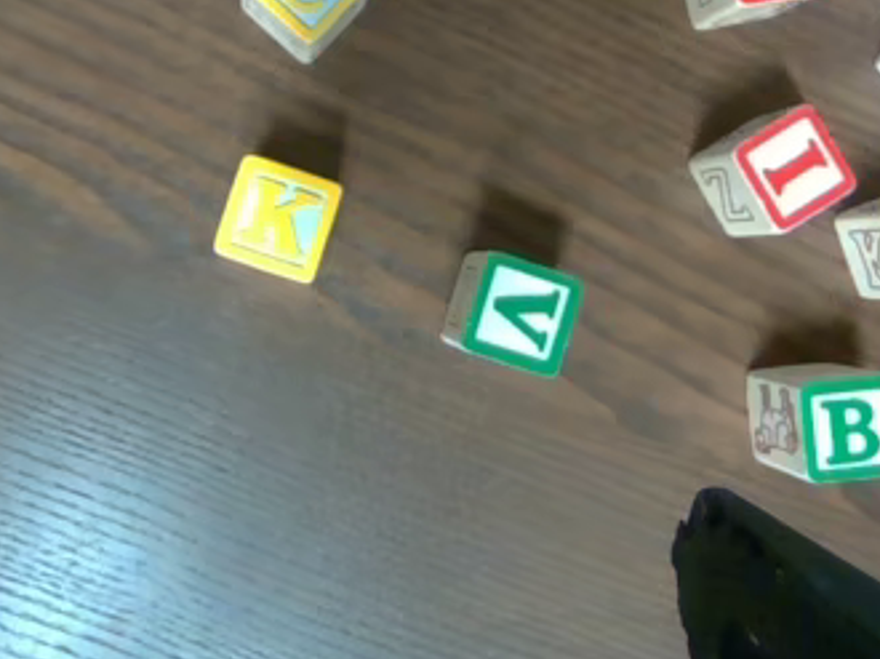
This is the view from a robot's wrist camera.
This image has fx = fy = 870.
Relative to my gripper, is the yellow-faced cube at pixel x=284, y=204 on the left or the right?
left
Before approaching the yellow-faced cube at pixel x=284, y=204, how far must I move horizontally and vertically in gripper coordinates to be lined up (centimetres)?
left: 1.1 / down: 3.0
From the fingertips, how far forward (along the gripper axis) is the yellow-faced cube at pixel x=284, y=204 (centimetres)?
15.6
